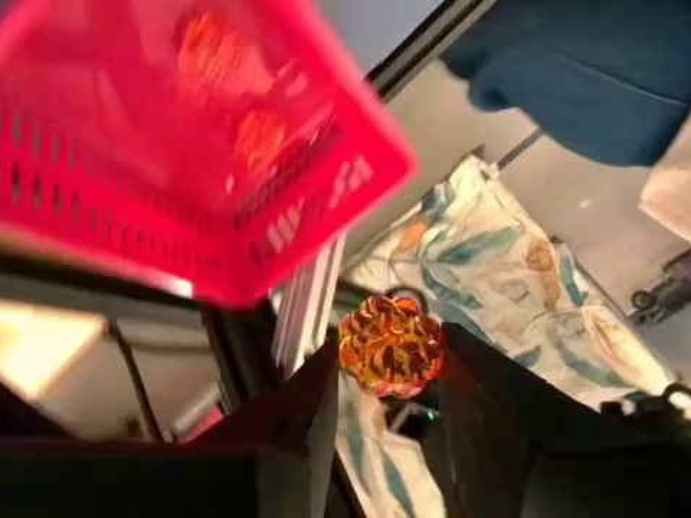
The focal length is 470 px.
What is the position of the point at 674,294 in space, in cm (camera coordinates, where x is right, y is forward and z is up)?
(219.3, 316.8, -23.7)

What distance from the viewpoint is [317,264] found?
0.774 feet

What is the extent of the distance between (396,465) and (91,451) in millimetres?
1644

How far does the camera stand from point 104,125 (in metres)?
0.185

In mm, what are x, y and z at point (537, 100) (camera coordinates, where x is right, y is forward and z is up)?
(224, 553, 186)

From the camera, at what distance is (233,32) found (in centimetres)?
18.1

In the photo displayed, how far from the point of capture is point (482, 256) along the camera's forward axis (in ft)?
5.812

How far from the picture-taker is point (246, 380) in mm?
226

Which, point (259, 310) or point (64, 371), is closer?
point (259, 310)

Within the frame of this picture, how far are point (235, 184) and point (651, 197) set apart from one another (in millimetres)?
643

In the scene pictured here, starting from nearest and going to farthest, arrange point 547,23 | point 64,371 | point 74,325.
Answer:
point 74,325 < point 64,371 < point 547,23

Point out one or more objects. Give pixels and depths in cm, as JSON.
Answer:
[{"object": "red basket", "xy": [151, 158], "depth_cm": 20.8}, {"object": "orange pumpkin trinket", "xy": [389, 346], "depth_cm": 9.7}]

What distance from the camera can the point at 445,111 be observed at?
59.01 inches

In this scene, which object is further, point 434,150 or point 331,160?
point 434,150

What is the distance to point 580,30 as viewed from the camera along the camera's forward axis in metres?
0.483

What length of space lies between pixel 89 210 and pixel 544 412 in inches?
6.71

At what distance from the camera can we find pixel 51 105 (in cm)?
16.9

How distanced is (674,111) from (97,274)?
63.5 cm
